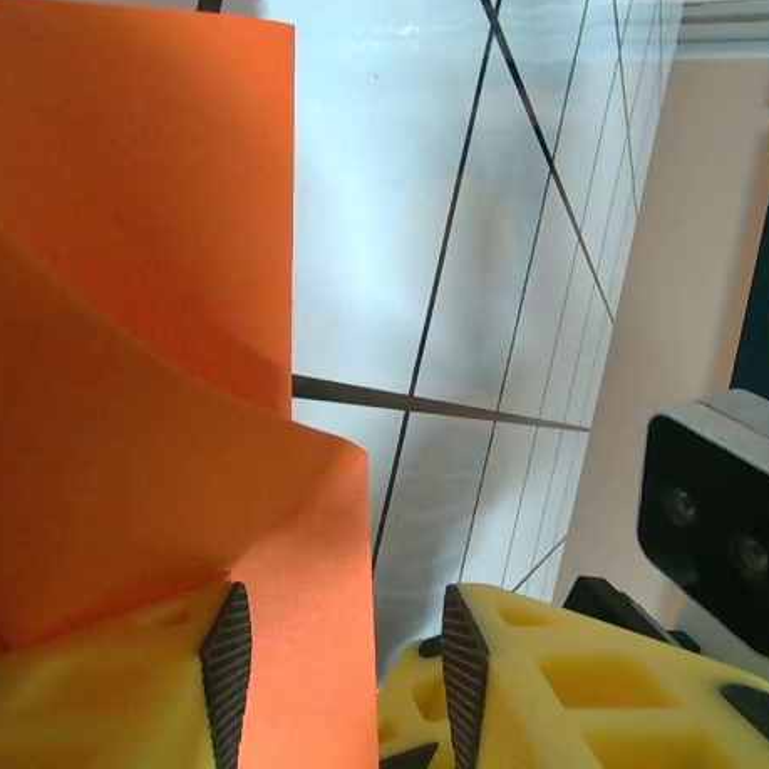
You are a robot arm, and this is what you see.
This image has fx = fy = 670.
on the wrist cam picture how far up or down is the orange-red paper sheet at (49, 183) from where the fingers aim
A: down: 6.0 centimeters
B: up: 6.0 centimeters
B
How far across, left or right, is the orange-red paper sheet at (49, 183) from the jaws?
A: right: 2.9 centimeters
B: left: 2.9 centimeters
B
